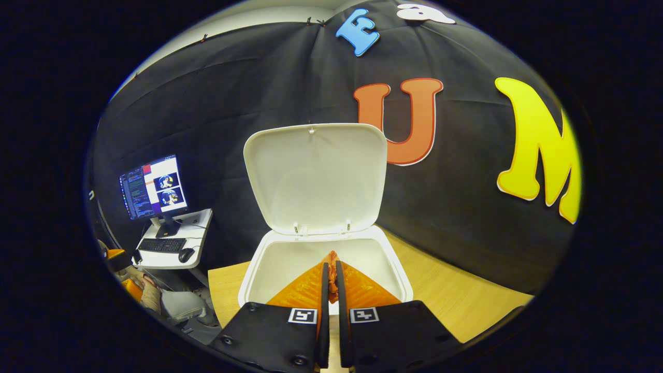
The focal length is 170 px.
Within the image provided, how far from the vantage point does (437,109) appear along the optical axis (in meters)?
0.30

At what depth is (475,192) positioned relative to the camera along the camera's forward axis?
285 millimetres

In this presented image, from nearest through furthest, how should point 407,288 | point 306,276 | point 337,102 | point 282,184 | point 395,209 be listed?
point 306,276 → point 407,288 → point 282,184 → point 395,209 → point 337,102

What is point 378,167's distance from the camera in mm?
224

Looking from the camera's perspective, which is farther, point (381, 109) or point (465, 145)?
point (381, 109)

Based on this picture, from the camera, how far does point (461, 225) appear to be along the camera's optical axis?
333 millimetres

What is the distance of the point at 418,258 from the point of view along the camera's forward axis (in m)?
0.47

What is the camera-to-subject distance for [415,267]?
1.447ft

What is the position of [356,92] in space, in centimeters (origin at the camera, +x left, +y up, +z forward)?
(-9.1, 42.2, 51.9)

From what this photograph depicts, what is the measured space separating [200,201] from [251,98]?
0.74 metres

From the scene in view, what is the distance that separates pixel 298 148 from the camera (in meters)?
0.20

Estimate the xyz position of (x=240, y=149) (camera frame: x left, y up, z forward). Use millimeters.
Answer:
(510, 269, 802)

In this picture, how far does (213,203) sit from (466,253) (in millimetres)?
1223

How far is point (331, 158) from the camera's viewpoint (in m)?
0.21

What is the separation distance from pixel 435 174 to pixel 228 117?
3.289 ft

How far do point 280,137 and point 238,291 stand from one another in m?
0.52

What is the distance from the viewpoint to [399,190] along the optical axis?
48.8 cm

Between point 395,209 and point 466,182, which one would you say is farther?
point 395,209

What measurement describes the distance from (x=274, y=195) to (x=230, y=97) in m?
0.89

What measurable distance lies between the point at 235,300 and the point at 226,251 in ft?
2.42

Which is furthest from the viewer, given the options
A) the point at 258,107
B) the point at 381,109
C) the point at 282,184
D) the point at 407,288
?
the point at 258,107

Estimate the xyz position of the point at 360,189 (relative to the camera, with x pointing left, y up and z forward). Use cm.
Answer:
(-4.2, 0.3, 24.2)
